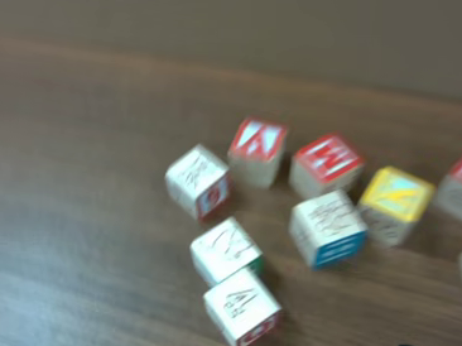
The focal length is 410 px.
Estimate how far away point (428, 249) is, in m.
0.25
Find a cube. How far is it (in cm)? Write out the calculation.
Pixel: (241, 304)
Opposite edges: (217, 325), (268, 290)
Span in pixels = sqrt((268 - 217)^2 + (325 - 290)^2) = 62 px
Physical span ≈ 3.3 cm
Distance = focal length * physical span / span in pixels = 410 * 3.3 / 62 = 21.8 cm
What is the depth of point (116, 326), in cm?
25.0
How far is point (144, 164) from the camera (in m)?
0.32
